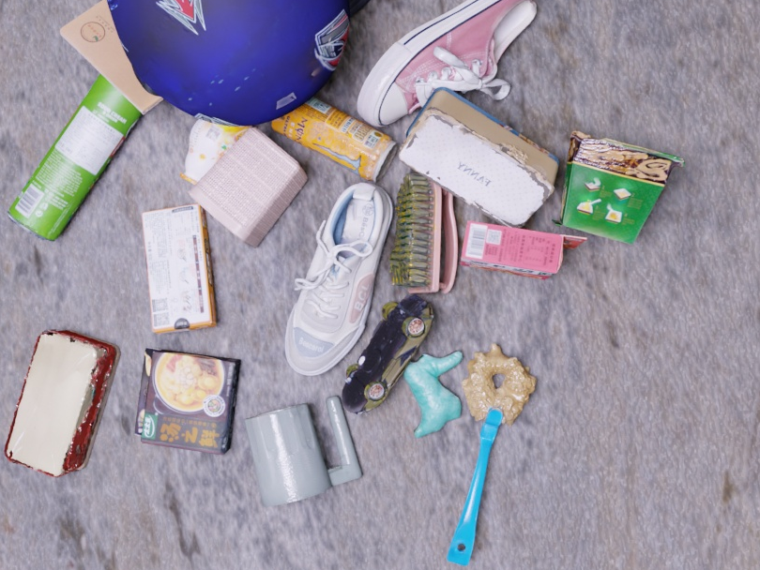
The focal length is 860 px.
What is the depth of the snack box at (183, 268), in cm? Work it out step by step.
Edges: (171, 207), (184, 330)
Real size across the line of sight ≈ 15.1 cm
Size in pixels = √((184 − 171)² + (330 − 207)²) = 124 px
Distance from the camera = focal length × real size / size in pixels = 860 × 15.1 / 124 = 104.7 cm
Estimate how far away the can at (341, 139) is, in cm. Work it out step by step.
Edges: (275, 119), (379, 175)
Real size across the line of sight ≈ 14.1 cm
Size in pixels = √((379 − 275)² + (175 − 119)²) = 118 px
Distance from the camera = focal length × real size / size in pixels = 860 × 14.1 / 118 = 102.8 cm
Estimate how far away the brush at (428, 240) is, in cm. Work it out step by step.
Edges: (424, 175), (410, 293)
Real size across the line of sight ≈ 13.9 cm
Size in pixels = √((424 − 410)² + (293 − 175)²) = 119 px
Distance from the camera = focal length × real size / size in pixels = 860 × 13.9 / 119 = 100.5 cm
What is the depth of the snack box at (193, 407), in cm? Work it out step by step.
Edges: (139, 394), (234, 407)
Real size across the line of sight ≈ 11.7 cm
Size in pixels = √((234 − 139)² + (407 − 394)²) = 96 px
Distance from the camera = focal length × real size / size in pixels = 860 × 11.7 / 96 = 104.8 cm
